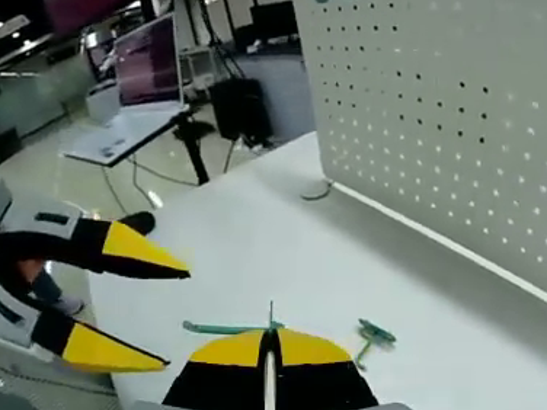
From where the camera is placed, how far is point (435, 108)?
278mm

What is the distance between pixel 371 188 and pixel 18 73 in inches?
257.86

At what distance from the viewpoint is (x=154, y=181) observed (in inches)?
105.80

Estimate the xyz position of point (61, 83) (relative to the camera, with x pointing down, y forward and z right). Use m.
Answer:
(-2.206, 4.395, -3.949)

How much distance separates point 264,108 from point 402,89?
2399 mm

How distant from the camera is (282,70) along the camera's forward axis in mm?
2207

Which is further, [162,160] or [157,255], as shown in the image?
[162,160]

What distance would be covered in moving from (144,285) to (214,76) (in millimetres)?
4682

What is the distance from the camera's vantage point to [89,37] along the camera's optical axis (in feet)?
13.489

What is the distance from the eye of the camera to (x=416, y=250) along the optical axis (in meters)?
0.356

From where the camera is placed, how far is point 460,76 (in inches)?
9.20

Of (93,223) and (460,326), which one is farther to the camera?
(460,326)

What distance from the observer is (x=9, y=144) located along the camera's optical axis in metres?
4.235

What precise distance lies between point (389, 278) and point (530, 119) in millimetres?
230

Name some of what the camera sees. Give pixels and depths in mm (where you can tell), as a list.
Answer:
- pegboard (527, 119): 194 mm
- held green plate (224, 329)

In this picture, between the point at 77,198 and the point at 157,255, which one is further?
the point at 77,198

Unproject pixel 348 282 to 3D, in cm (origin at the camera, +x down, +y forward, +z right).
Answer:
(9.1, 34.3, 8.7)

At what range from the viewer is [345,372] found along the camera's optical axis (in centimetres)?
7.6
